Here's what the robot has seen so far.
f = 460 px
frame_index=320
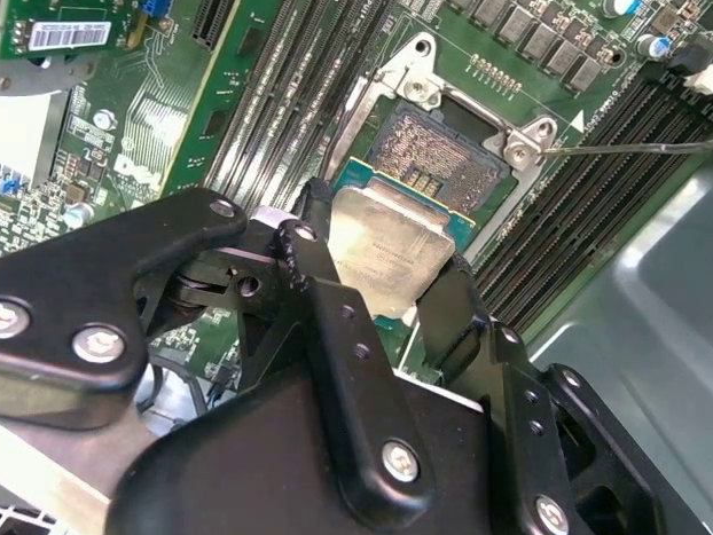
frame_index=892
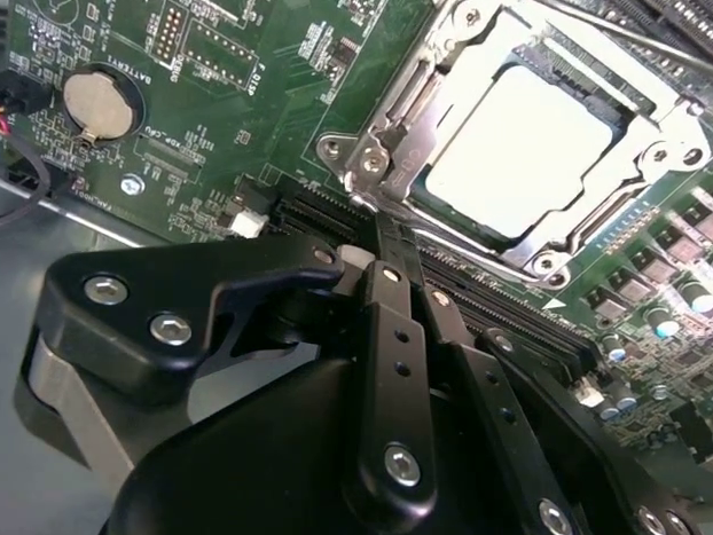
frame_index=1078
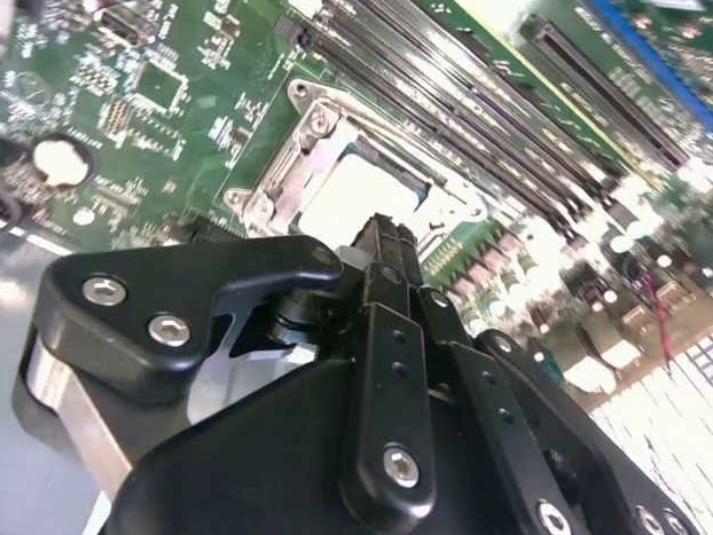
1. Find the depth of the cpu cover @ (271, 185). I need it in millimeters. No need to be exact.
192 mm from the camera.
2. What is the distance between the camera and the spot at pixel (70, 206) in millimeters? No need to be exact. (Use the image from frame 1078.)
202 mm from the camera.
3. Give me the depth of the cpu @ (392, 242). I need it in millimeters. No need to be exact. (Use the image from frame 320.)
That's 143 mm.
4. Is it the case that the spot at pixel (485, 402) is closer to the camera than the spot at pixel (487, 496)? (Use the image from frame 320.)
No
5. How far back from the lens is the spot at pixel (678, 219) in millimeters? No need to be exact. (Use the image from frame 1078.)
It's roughly 216 mm from the lens.
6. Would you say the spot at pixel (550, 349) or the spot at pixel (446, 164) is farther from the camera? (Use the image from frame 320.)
The more distant is the spot at pixel (550, 349).
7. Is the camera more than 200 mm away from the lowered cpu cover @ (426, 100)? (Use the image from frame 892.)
No
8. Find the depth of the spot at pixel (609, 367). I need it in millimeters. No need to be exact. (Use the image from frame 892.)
192 mm or so.
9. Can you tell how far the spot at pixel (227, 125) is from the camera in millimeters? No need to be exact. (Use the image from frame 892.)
140 mm.
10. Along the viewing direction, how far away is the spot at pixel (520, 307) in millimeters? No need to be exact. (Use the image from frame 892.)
About 174 mm.
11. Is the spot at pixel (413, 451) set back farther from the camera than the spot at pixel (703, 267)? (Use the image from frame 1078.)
No
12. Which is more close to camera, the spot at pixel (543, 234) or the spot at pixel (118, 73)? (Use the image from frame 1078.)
the spot at pixel (118, 73)
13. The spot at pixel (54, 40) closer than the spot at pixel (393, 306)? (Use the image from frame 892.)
No
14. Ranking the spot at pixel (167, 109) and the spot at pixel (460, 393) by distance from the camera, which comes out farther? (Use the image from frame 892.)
My answer is the spot at pixel (167, 109).
